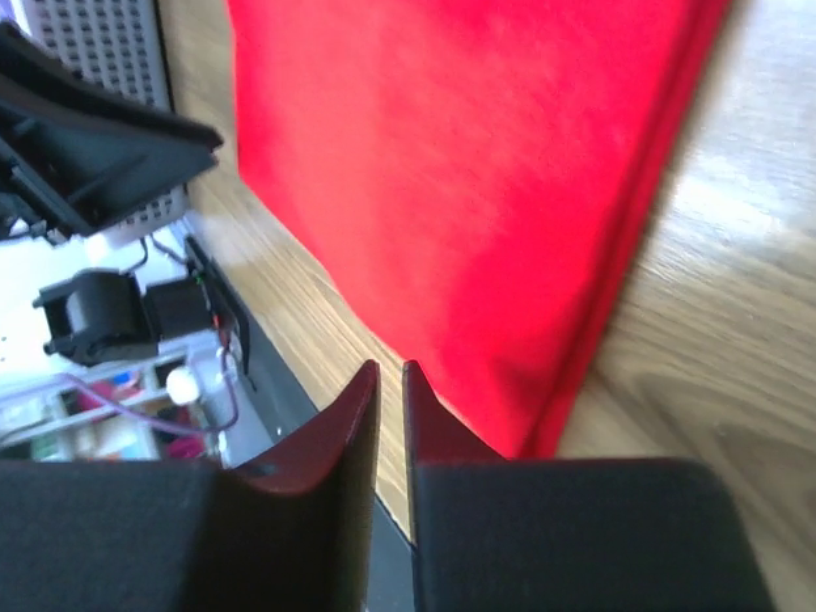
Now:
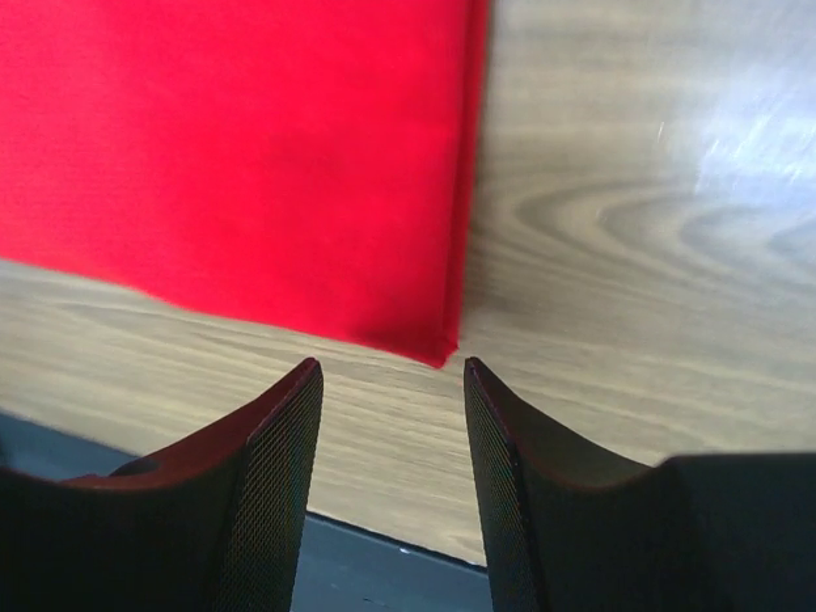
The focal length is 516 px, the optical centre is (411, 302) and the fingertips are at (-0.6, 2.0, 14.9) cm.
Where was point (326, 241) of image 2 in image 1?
[472, 319]
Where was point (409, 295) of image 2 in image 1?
[517, 399]
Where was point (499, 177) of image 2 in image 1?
[628, 339]
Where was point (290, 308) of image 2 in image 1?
[426, 357]
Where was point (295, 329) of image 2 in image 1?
[428, 374]
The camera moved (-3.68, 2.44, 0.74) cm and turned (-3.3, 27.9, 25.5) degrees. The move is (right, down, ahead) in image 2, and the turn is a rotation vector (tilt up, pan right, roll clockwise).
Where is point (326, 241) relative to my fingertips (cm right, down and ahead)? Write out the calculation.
In image 1: (472, 319)
Lens distortion: small
With the camera's turn undone = (472, 319) rotated by (3.3, -27.9, -25.5) degrees = (215, 319)
Shift in x = 215 − 326 = -111 px
Pixels from centre = 215 − 411 = -196 px
Depth = (focal length × move right − pixels from centre × move ahead) / shift = (516 × (-3.68) − (-196) × 0.74) / (-111) = (-1898.88 − (-145.04)) / (-111) = -1753.84 / (-111) = 15.8 cm
Right of the camera = (x − centre x) × depth / focal length = (326 − 411) × 15.8 / 516 = -2.6 cm
Down from the camera = (y − centre y) × depth / focal length = (241 − 302) × 15.8 / 516 = -1.9 cm
From the fingertips = (right, down, depth) − fingertips = (-2.6, -1.9, 15.8) − (-0.6, 2.0, 14.9) = (-2.0, -3.9, 0.9) cm
If I closed now, would that point be between the fingertips? no
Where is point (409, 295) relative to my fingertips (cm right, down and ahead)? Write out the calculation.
In image 1: (517, 399)
Lens distortion: small
With the camera's turn undone = (517, 399) rotated by (3.3, -27.9, -25.5) degrees = (294, 370)
Shift in x = 294 − 409 = -115 px
Pixels from centre = 294 − 411 = -117 px
Depth = (focal length × move right − pixels from centre × move ahead) / shift = (516 × (-3.68) − (-117) × 0.74) / (-115) = (-1898.88 − (-86.58)) / (-115) = -1812.3 / (-115) = 15.8 cm
Right of the camera = (x − centre x) × depth / focal length = (409 − 411) × 15.8 / 516 = -0.1 cm
Down from the camera = (y − centre y) × depth / focal length = (295 − 302) × 15.8 / 516 = -0.2 cm
From the fingertips = (right, down, depth) − fingertips = (-0.1, -0.2, 15.8) − (-0.6, 2.0, 14.9) = (0.5, -2.2, 0.9) cm
If I closed now, would that point be between the fingertips? no
